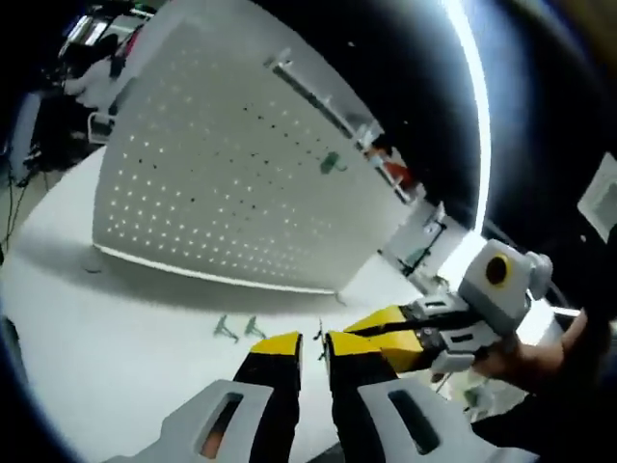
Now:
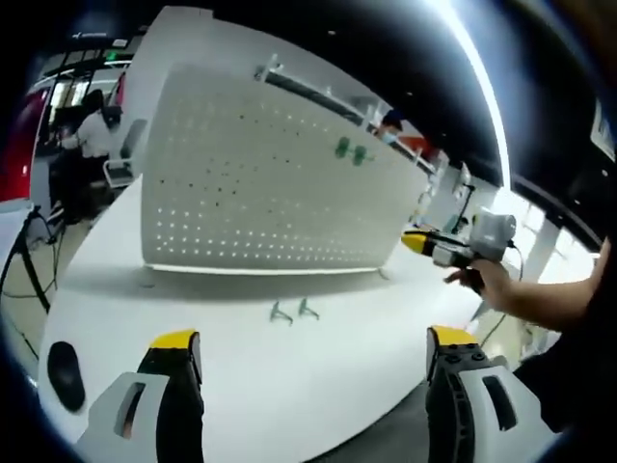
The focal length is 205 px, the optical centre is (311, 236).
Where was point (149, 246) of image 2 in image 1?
[100, 225]
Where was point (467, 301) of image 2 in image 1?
hidden
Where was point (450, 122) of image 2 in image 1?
[437, 158]
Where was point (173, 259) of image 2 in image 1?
[122, 246]
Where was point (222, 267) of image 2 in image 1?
[172, 265]
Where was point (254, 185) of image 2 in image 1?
[224, 182]
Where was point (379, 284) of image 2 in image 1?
[333, 309]
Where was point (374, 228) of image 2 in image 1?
[341, 251]
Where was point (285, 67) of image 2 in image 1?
[294, 64]
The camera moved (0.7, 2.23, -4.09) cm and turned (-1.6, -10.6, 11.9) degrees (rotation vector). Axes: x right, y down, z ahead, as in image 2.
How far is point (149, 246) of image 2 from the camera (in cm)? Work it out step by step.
Match in image 1: (100, 225)
Lens distortion: too large to triangulate
Estimated depth ≈ 29.2 cm
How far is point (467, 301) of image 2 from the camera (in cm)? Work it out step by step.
Match in image 1: hidden, so can't triangulate
Estimated depth ≈ 71.8 cm
